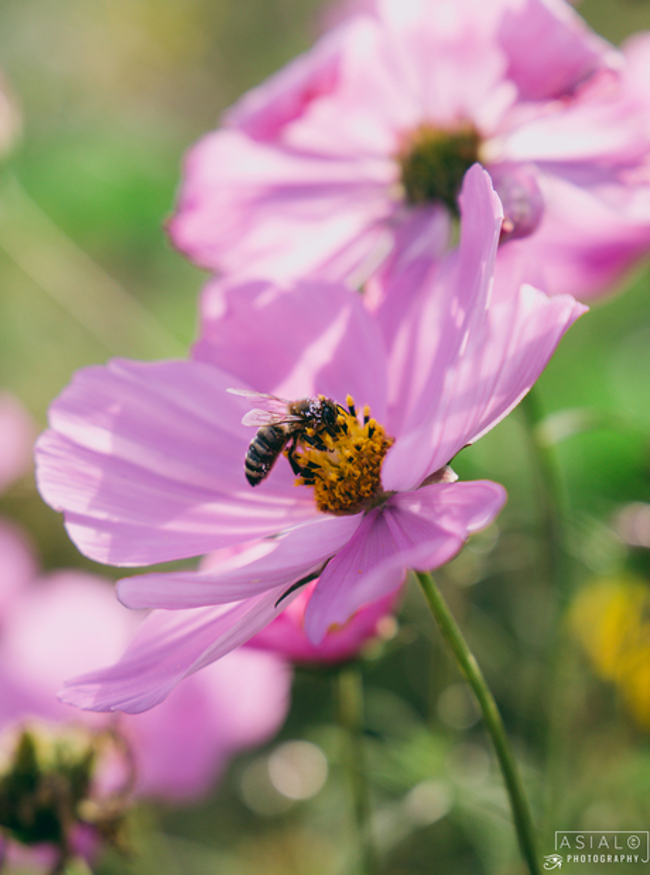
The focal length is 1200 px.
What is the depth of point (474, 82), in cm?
15.0
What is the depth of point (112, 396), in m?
0.14
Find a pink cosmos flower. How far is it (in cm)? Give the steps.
Position in the image: (352, 472)
Edge pixels: (64, 693), (568, 298)
Apparent size = √((568 − 64)² + (693 − 298)²) = 640 px
Real size ≈ 7.2 cm
Depth = focal length × real size / apparent size = 1200 × 7.2 / 640 = 13.5 cm
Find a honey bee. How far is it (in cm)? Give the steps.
Position in the image: (284, 430)
Edge pixels: (245, 461), (331, 399)
Apparent size = √((331 − 245)² + (461 − 399)²) = 106 px
Real size ≈ 1.3 cm
Depth = focal length × real size / apparent size = 1200 × 1.3 / 106 = 14.7 cm
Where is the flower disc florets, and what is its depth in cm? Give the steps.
Position in the image: (344, 462)
Edge pixels: (334, 513), (352, 399)
Apparent size = √((352 − 334)² + (513 − 399)²) = 115 px
Real size ≈ 1.4 cm
Depth = focal length × real size / apparent size = 1200 × 1.4 / 115 = 14.6 cm
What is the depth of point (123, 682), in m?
0.12
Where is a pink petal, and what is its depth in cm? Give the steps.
Position in the image: (158, 465)
Edge pixels: (51, 429), (311, 516)
Apparent size = √((311 − 51)² + (516 − 429)²) = 274 px
Real size ≈ 3.2 cm
Depth = focal length × real size / apparent size = 1200 × 3.2 / 274 = 14.0 cm
